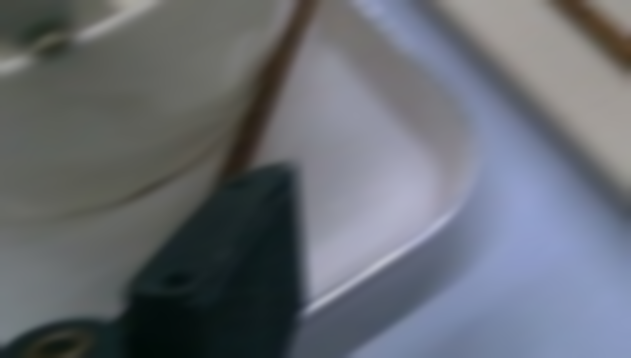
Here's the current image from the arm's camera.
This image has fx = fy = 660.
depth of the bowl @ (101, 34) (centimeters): 10.9
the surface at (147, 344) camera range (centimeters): 7.1
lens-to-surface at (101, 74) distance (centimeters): 11.5
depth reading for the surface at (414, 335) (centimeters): 14.3
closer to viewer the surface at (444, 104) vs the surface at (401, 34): surface at (444, 104)
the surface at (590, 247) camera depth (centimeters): 14.7
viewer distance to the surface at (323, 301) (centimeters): 14.7
